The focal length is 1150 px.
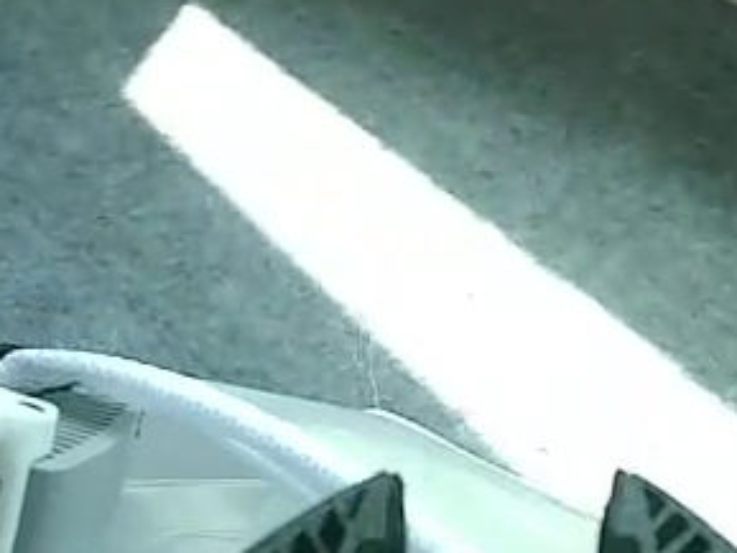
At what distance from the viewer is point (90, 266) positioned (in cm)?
45.6

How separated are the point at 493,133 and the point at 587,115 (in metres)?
0.042

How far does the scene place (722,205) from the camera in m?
0.450

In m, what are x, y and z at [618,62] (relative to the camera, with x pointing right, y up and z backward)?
(0.111, 0.096, -0.505)

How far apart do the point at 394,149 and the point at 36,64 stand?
0.549 feet

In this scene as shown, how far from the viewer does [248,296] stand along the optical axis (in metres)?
0.441

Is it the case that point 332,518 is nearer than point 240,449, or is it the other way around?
point 332,518

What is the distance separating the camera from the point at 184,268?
45.1 cm

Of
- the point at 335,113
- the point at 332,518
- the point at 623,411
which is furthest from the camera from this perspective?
the point at 335,113

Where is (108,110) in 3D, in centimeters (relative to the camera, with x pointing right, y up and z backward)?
(-11.0, 7.1, -50.8)

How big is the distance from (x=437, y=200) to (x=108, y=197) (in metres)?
0.132

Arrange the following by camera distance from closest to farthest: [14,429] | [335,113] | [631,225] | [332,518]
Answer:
[332,518] < [14,429] < [631,225] < [335,113]

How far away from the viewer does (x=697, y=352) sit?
0.409 metres

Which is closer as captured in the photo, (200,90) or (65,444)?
(65,444)

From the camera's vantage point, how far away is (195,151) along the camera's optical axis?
490mm

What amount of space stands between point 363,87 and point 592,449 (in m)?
0.201

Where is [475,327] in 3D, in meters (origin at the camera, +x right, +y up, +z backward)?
(0.040, -0.019, -0.424)

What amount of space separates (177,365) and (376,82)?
0.161m

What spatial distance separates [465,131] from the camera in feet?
1.595

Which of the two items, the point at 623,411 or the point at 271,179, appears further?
the point at 271,179

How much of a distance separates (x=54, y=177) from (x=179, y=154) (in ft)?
0.165

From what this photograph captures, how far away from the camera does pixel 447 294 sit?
0.434 metres

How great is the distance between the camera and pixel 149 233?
0.464 meters
